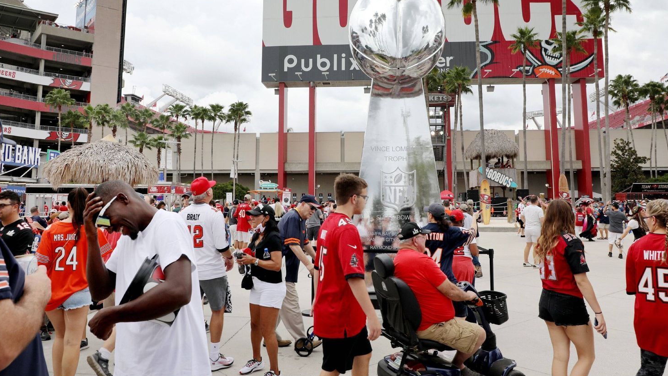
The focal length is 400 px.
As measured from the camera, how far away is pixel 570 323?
126 inches

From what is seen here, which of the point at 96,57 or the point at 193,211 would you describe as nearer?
the point at 193,211

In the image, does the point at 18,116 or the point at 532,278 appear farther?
the point at 18,116

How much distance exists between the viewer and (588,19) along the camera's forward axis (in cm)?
2738

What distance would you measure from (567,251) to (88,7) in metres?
65.6

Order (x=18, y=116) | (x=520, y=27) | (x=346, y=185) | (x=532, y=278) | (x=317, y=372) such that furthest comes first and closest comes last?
(x=18, y=116) → (x=520, y=27) → (x=532, y=278) → (x=317, y=372) → (x=346, y=185)

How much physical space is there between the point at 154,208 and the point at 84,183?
17463 mm

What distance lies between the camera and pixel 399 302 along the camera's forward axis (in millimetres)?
3322

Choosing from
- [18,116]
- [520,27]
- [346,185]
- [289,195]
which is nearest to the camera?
[346,185]

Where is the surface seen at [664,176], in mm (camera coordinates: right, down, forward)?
(34079, -1189, 41094)

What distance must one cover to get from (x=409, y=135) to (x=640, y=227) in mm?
8311

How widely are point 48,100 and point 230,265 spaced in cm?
4732

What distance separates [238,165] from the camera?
46547mm

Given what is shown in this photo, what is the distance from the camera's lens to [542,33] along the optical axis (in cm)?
3774

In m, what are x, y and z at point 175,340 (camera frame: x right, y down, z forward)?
(-0.78, 0.75, 1.97)

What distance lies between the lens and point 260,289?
4.21 metres

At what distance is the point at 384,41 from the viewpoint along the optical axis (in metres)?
7.05

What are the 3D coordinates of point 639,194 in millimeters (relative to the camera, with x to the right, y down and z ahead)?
(24882, 543, 32500)

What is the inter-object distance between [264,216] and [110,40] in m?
56.3

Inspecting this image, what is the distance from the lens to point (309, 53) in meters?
37.5

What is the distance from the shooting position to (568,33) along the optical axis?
3068 cm

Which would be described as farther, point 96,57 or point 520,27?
point 96,57

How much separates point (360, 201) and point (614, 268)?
10071 millimetres
